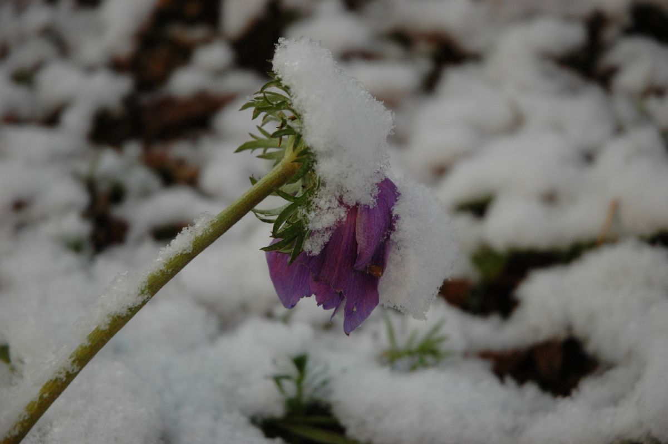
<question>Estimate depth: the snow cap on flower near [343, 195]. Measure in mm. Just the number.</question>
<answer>144</answer>
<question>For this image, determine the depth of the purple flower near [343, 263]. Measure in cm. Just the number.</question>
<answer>14.7</answer>
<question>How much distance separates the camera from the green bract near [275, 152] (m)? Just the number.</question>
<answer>0.156</answer>
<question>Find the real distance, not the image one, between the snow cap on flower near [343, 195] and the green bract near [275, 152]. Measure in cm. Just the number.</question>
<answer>2.1</answer>
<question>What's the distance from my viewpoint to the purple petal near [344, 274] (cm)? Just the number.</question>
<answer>14.7</answer>
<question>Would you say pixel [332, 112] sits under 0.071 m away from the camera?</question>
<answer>no</answer>
